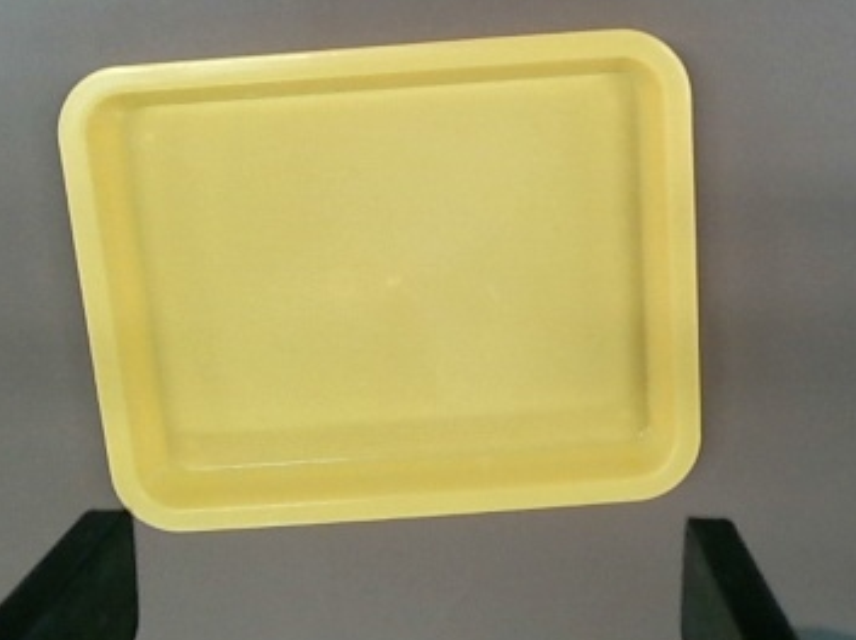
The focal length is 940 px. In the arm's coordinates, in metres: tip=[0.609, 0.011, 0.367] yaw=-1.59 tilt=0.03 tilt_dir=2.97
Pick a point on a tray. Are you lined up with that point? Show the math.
Tray: at (391, 275)
Going straight down, the gripper lands at: (458, 204)
Error right in the image ≈ -0.038 m
Error up in the image ≈ -0.041 m
Image right, in the arm's axes = (cos(yaw), sin(yaw)) = (cos(-1.59), sin(-1.59)) = (-0.019, -1.000)
Image up, in the arm's axes = (-sin(yaw), cos(yaw)) = (1.000, -0.019)
Move = error right · image right + error up · image up = -0.038 · (-0.019, -1.000) + (-0.041) · (1.000, -0.019) = (-0.040, 0.039) m
Target = tip + move = (0.609, 0.011) + (-0.040, 0.039) = (0.569, 0.050) m
Length of the move = √((-0.040)² + 0.039²) = 0.056 m
Lined up (within 0.02 m)? 0.056 ≥ 0.02, so no
